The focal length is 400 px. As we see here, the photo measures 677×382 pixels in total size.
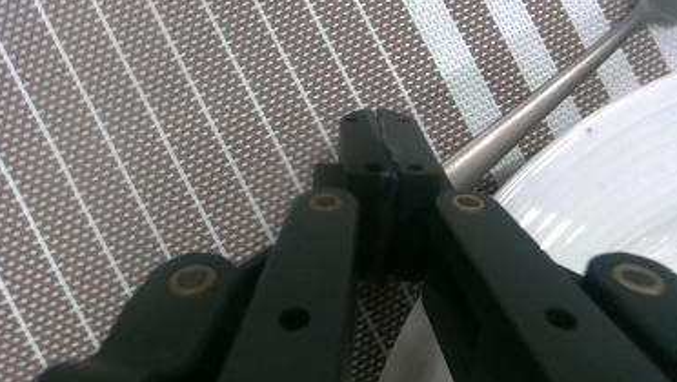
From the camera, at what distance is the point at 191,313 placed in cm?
5.4

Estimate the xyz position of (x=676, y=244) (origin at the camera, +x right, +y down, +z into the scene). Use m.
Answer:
(0.090, 0.014, 0.103)

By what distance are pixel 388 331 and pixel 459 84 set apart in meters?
0.070

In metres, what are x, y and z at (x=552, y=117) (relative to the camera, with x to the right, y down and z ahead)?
(0.062, -0.021, 0.112)

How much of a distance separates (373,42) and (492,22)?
0.116 feet

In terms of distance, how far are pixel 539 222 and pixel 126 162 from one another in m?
0.096

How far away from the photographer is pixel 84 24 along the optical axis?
99 millimetres

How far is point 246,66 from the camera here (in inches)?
4.06

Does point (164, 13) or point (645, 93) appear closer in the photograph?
point (645, 93)

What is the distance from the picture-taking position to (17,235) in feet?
0.317

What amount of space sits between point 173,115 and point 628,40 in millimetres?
133

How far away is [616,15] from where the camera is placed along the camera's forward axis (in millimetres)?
115

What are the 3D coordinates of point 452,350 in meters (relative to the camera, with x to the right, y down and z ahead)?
(0.020, 0.028, 0.069)

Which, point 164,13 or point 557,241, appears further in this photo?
point 164,13

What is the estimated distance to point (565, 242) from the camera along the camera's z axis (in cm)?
7.7

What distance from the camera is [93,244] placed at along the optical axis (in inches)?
3.87

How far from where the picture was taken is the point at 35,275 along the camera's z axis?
0.097 metres

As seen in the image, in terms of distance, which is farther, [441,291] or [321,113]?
[321,113]

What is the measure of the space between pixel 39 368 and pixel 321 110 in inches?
3.66

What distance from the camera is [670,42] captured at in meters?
0.116

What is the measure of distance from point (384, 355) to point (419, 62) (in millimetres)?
80
